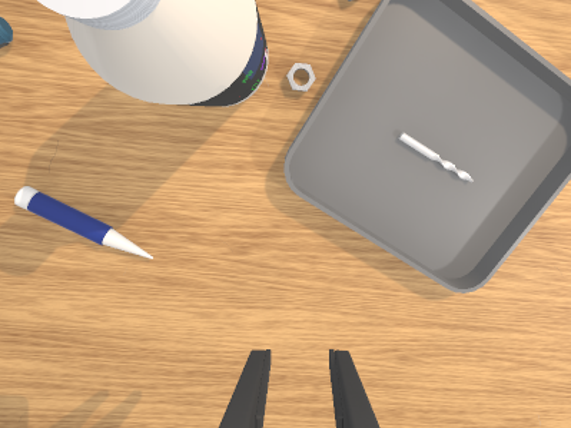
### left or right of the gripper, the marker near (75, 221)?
left

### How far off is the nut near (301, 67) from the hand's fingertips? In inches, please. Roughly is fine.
8 in

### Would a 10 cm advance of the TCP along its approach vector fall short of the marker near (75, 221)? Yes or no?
yes

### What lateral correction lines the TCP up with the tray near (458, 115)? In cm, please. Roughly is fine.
right: 11 cm

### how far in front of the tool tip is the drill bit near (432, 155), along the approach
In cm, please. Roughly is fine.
18 cm

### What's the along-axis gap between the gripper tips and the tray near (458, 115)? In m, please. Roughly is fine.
0.18 m

